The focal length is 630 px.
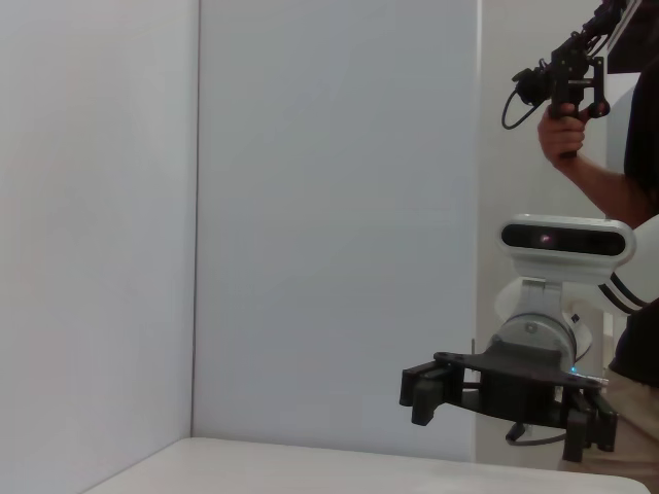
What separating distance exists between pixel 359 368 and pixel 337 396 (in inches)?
1.96

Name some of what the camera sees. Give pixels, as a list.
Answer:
- person (618, 195)

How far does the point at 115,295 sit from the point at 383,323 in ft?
1.097

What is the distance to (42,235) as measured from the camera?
0.597m

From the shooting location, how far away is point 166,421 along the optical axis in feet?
2.678

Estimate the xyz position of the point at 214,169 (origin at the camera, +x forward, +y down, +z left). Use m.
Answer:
(0.866, -0.111, 0.149)

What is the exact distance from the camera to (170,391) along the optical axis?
0.821 m

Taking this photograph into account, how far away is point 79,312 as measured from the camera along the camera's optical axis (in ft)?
2.120

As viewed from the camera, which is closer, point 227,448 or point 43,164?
point 43,164

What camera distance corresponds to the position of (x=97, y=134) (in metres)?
0.678

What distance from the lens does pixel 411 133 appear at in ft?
2.640

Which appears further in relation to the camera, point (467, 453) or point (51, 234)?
point (467, 453)

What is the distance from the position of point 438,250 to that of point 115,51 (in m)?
0.449

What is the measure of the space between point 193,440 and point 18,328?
0.372 meters

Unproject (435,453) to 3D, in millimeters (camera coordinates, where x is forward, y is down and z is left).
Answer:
(813, 262, -144)

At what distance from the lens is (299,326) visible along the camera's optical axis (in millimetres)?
846

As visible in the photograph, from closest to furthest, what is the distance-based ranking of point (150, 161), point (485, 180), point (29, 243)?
point (29, 243) → point (150, 161) → point (485, 180)

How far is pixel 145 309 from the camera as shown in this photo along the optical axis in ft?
2.502
